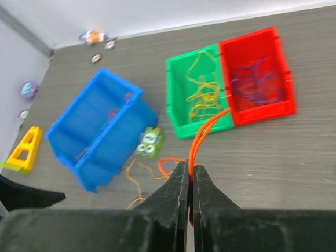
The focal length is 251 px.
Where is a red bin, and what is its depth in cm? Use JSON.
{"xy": [264, 112], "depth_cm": 47.7}
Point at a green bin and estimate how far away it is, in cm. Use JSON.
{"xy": [171, 95], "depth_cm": 51.9}
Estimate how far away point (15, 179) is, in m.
0.697
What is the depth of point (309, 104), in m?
0.493
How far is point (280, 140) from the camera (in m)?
0.486
